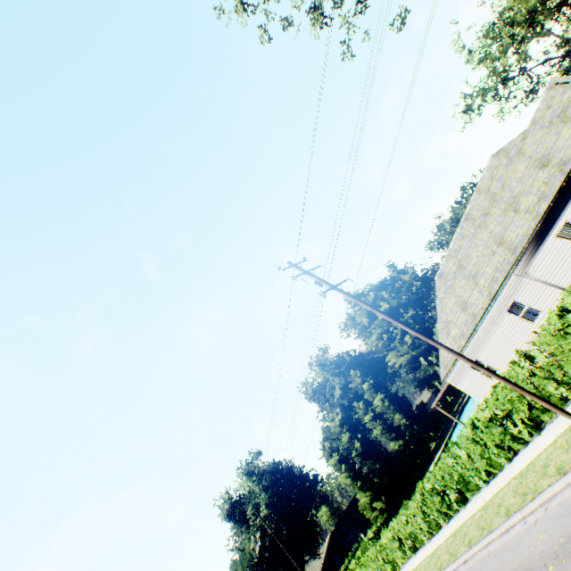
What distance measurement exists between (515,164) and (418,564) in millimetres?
23202

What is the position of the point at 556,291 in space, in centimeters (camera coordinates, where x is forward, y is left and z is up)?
(1580, -1499, -32)

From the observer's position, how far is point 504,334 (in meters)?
18.2

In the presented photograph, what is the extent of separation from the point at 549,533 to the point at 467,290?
1609 centimetres

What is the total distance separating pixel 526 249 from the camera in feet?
51.9

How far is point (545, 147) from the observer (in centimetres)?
1536

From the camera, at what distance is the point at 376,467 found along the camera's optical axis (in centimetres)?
3962

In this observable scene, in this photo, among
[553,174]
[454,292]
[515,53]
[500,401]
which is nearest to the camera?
[500,401]

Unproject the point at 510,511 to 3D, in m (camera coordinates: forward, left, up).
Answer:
(8.86, -6.99, -7.02)

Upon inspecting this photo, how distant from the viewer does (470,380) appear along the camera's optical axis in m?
20.7

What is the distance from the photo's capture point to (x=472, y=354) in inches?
787

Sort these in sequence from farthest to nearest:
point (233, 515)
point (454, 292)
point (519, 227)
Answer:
1. point (233, 515)
2. point (454, 292)
3. point (519, 227)

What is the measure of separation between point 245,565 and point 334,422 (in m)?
24.1

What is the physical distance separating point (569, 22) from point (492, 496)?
125ft

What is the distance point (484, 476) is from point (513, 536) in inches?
166

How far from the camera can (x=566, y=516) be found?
21.5 feet

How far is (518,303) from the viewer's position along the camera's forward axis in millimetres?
17469

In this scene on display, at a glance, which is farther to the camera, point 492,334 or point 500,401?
point 492,334

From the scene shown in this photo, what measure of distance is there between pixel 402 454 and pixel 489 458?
36043 millimetres

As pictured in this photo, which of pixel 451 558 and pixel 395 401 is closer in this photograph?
pixel 451 558

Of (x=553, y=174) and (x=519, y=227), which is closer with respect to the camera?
(x=553, y=174)

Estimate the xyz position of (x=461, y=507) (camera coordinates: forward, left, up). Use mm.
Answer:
(13695, -8453, -10635)

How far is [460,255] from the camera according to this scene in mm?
21719
